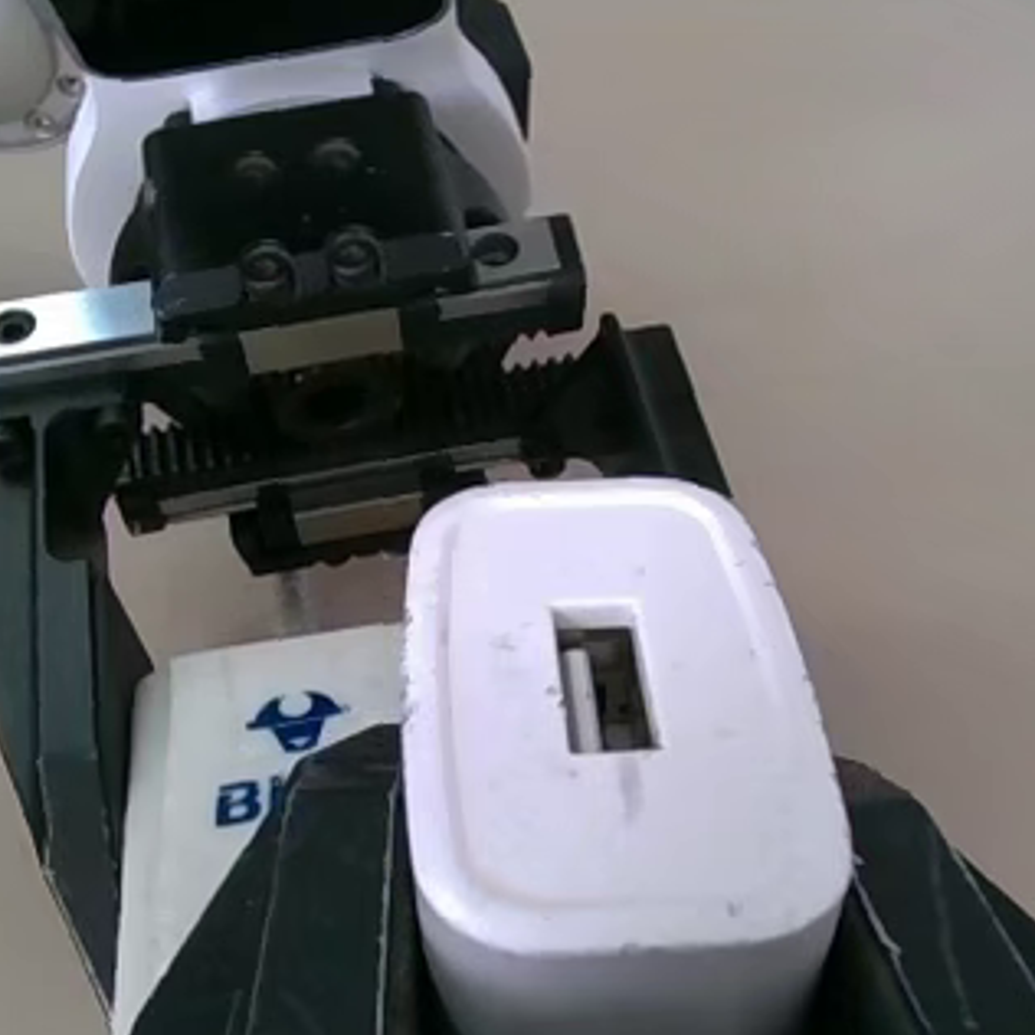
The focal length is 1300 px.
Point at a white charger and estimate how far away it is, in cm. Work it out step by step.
Pixel: (620, 856)
Edge pixels: (421, 913), (852, 877)
Apparent size = √((852 - 421)² + (913 - 877)²) = 433 px
Actual size ≈ 2.2 cm
Depth = focal length · actual size / apparent size = 1300 · 2.2 / 433 = 6.6 cm
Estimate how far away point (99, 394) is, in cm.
15.2
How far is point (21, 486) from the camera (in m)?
0.149
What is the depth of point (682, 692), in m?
0.076
